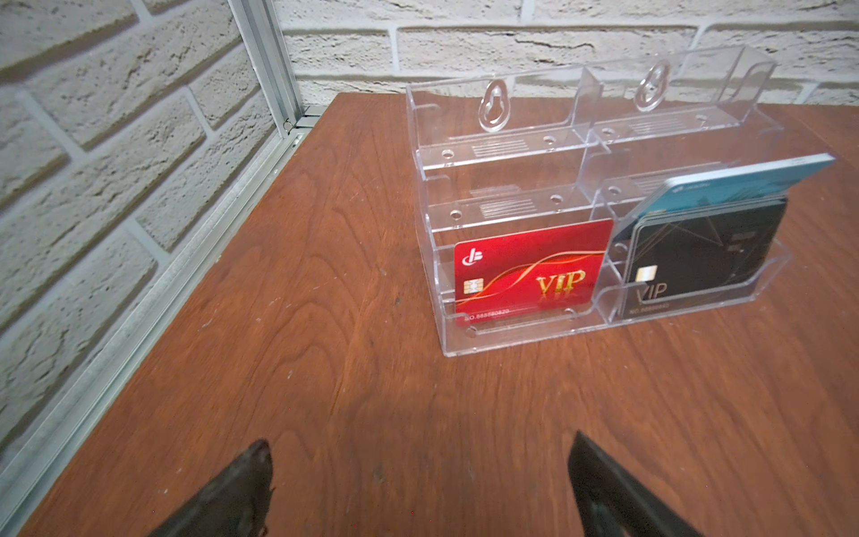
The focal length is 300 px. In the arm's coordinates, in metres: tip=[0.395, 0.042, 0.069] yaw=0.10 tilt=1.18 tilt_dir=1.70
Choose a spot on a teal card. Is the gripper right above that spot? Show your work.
Teal card: pixel (734, 184)
Where the gripper would land: (426, 486)
Offset right in the image ~ 0.153 m
Offset up in the image ~ 0.099 m
Image right, in the arm's axes = (cos(yaw), sin(yaw)) = (cos(0.10), sin(0.10)) = (0.995, 0.100)
Image up, in the arm's axes = (-sin(yaw), cos(yaw)) = (-0.100, 0.995)
Move = offset right * image right + offset up * image up = 0.153 * (0.995, 0.100) + 0.099 * (-0.100, 0.995) = (0.142, 0.114) m
Goal = tip + move = (0.395, 0.042) + (0.142, 0.114) = (0.537, 0.156) m
Distance to move = sqrt(0.142**2 + 0.114**2) = 0.182 m
Lined up (within 0.02 m)? 0.182 >= 0.02, so no
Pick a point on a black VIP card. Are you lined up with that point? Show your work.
Black VIP card: pixel (706, 251)
Where the gripper would land: (426, 486)
Offset right in the image ~ 0.156 m
Offset up in the image ~ 0.091 m
Image right, in the arm's axes = (cos(yaw), sin(yaw)) = (cos(0.10), sin(0.10)) = (0.995, 0.100)
Image up, in the arm's axes = (-sin(yaw), cos(yaw)) = (-0.100, 0.995)
Move = offset right * image right + offset up * image up = 0.156 * (0.995, 0.100) + 0.091 * (-0.100, 0.995) = (0.146, 0.106) m
Goal = tip + move = (0.395, 0.042) + (0.146, 0.106) = (0.541, 0.148) m
Distance to move = sqrt(0.146**2 + 0.106**2) = 0.180 m
Lined up (within 0.02 m)? 0.180 >= 0.02, so no
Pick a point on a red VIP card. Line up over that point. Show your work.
Red VIP card: pixel (529, 272)
Where the gripper would land: (426, 486)
Offset right in the image ~ 0.061 m
Offset up in the image ~ 0.085 m
Image right, in the arm's axes = (cos(yaw), sin(yaw)) = (cos(0.10), sin(0.10)) = (0.995, 0.100)
Image up, in the arm's axes = (-sin(yaw), cos(yaw)) = (-0.100, 0.995)
Move = offset right * image right + offset up * image up = 0.061 * (0.995, 0.100) + 0.085 * (-0.100, 0.995) = (0.052, 0.091) m
Goal = tip + move = (0.395, 0.042) + (0.052, 0.091) = (0.447, 0.133) m
Distance to move = sqrt(0.052**2 + 0.091**2) = 0.105 m
Lined up already (within 0.02 m)? 0.105 >= 0.02, so no
